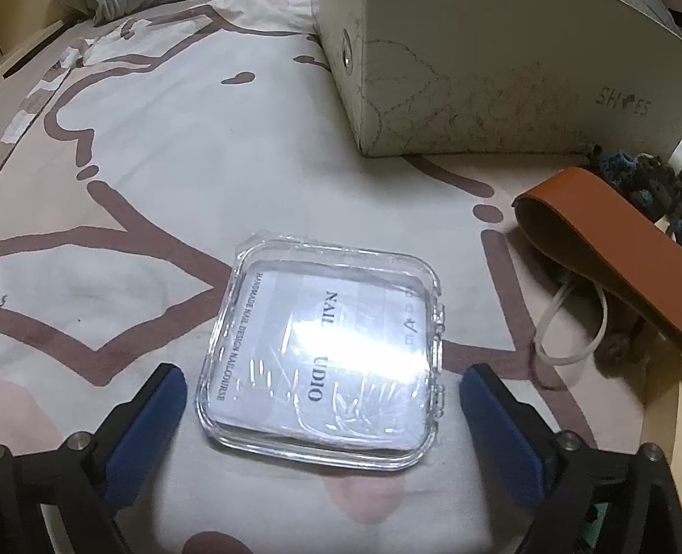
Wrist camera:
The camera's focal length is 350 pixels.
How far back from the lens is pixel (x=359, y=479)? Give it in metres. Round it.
0.09
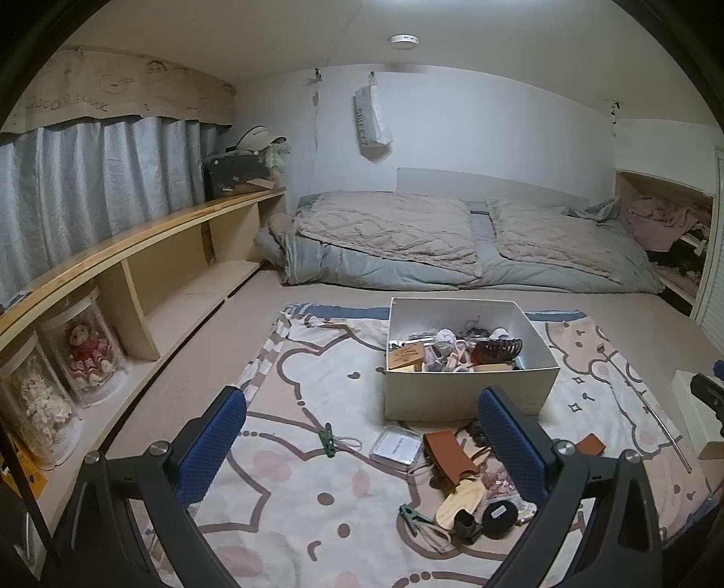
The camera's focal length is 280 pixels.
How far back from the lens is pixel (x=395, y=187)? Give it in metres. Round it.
1.26
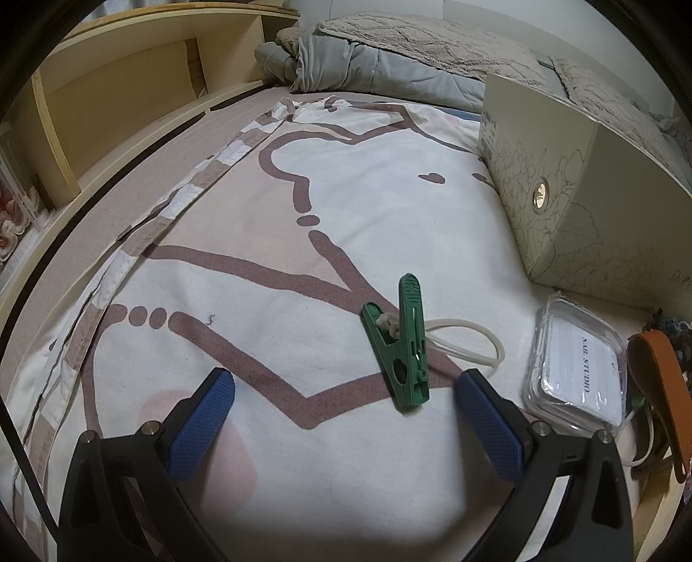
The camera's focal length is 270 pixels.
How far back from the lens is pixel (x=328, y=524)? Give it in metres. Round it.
0.07
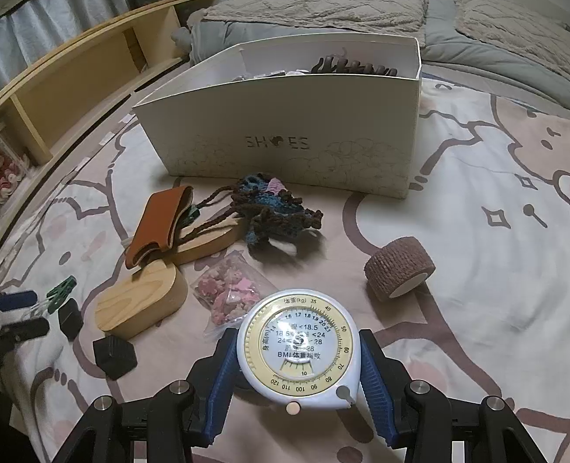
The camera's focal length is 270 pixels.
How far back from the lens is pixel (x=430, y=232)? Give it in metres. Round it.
0.20
